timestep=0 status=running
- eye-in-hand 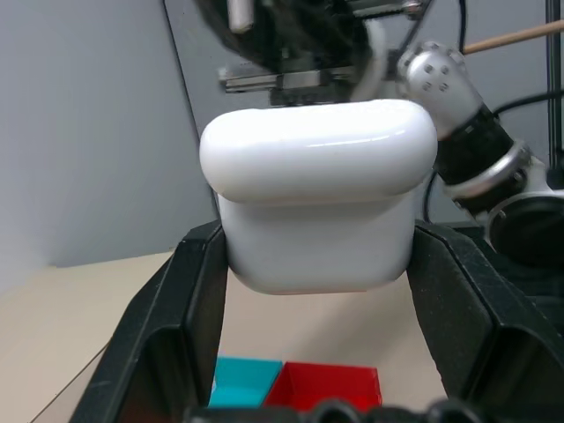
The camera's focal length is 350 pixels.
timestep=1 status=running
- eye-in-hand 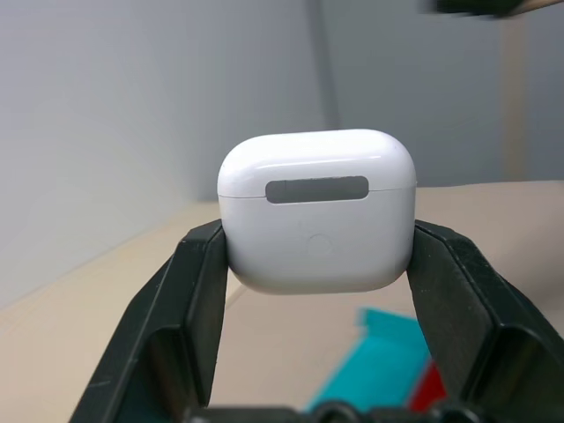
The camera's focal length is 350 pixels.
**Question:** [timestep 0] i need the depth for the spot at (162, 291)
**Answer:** It's about 6.6 cm away.

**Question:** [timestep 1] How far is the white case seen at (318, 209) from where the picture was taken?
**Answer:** That's 8.4 cm.

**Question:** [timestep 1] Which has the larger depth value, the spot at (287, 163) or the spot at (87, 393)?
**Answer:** The spot at (287, 163).

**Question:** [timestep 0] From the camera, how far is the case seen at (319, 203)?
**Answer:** Its depth is about 7.8 cm.

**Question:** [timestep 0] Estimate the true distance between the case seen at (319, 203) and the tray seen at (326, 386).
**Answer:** approx 23.3 cm

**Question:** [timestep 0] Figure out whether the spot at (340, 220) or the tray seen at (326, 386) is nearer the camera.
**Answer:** Closer: the spot at (340, 220)

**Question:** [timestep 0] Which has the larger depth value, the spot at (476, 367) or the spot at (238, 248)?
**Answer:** The spot at (238, 248), by depth.

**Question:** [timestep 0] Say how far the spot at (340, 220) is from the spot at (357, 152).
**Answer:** I get 2.0 cm.

